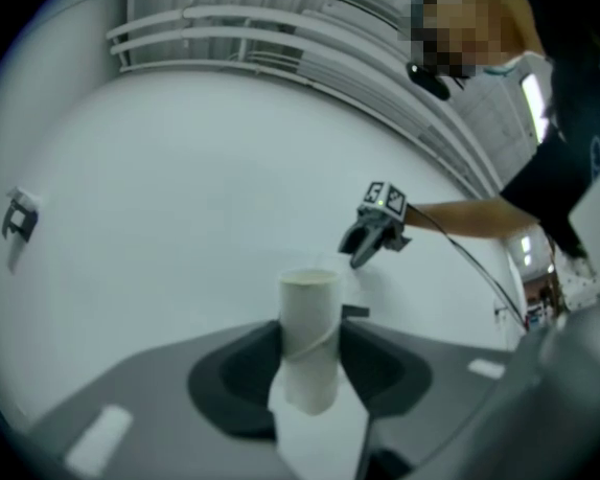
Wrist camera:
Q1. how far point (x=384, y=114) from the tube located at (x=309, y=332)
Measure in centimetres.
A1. roughly 170.0cm

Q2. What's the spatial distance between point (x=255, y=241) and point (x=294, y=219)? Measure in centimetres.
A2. roughly 12.5cm

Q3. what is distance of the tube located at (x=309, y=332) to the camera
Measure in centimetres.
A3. roughly 8.3cm

